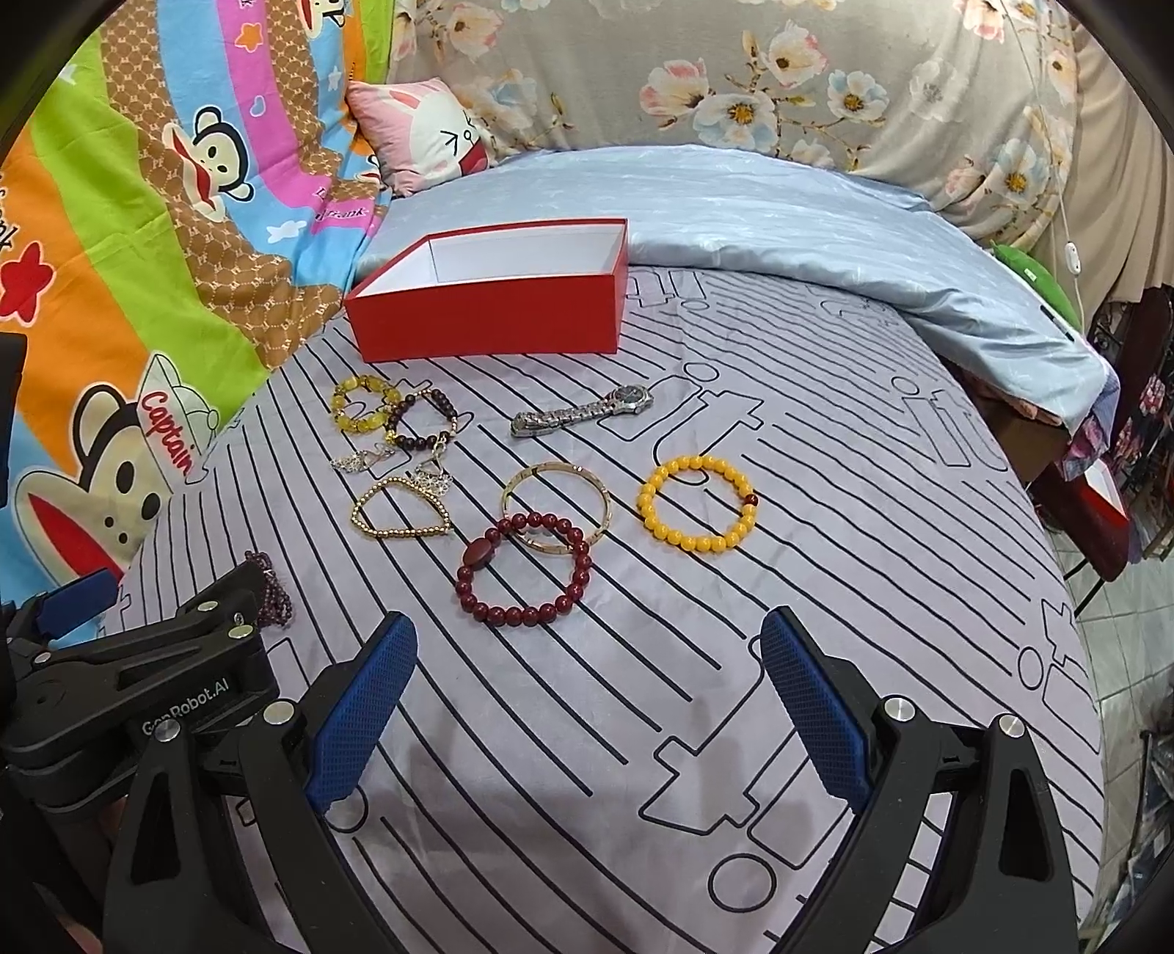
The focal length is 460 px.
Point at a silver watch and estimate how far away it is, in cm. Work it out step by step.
Position in the image: (582, 416)
Edges: (510, 425), (651, 395)
Size in the image = sqrt((651 - 510)^2 + (425 - 395)^2) = 144 px
Physical size: about 9.3 cm
Distance from the camera = focal length * physical size / size in the image = 460 * 9.3 / 144 = 29.7 cm
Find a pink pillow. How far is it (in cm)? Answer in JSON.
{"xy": [425, 136], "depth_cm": 75.4}
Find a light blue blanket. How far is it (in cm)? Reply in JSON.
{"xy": [771, 219], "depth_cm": 53.8}
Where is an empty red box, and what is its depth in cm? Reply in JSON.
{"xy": [487, 318], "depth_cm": 32.4}
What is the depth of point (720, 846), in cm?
12.5
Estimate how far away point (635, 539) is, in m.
0.225
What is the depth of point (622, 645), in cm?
18.7
